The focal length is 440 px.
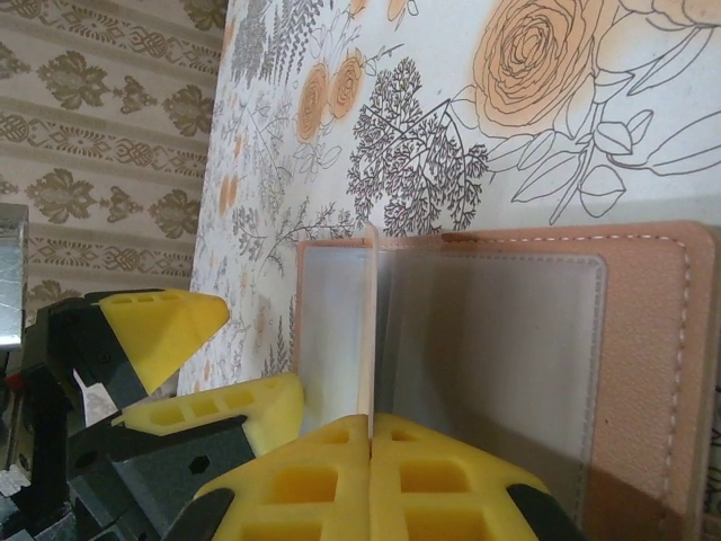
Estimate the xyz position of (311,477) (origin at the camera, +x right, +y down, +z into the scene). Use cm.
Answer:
(-0.8, 3.3, 7.1)

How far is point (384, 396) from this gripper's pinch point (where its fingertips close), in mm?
41

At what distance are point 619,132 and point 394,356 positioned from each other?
0.08m

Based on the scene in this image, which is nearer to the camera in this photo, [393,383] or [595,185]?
[595,185]

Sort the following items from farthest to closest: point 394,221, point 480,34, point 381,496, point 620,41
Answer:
point 394,221 → point 480,34 → point 620,41 → point 381,496

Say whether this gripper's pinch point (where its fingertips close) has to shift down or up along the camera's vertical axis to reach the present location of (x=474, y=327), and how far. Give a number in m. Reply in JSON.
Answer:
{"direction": "up", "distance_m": 0.022}

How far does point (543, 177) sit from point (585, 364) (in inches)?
1.60

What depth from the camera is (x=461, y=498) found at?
6.0 cm

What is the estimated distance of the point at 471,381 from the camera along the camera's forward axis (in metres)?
0.10

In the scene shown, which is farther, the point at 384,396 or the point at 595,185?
the point at 384,396

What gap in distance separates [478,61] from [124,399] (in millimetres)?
232

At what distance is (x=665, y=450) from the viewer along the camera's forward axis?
0.211 feet

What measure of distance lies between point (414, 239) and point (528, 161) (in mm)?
43

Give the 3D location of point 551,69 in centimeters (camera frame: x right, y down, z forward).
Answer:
(4.1, -4.4, 9.5)

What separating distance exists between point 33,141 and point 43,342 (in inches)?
18.49

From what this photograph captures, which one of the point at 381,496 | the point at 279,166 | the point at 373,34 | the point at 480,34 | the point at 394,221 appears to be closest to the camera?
the point at 381,496

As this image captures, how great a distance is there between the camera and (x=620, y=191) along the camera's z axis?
0.08 meters

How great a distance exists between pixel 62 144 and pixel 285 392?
54.6 cm

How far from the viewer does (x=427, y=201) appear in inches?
5.14

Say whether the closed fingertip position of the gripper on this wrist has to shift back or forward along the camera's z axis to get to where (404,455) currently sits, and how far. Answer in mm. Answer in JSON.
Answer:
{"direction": "back", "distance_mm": 21}

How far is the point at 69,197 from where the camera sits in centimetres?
54.7

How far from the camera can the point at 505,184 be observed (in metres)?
0.10

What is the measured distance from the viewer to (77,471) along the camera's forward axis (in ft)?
0.38

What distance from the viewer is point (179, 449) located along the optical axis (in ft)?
0.41

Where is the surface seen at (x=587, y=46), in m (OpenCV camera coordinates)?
(0.045, -0.045, 0.088)

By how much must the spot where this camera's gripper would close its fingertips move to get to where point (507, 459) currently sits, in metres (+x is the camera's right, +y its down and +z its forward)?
(0.028, 0.003, -0.004)

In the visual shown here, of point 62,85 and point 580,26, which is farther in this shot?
point 62,85
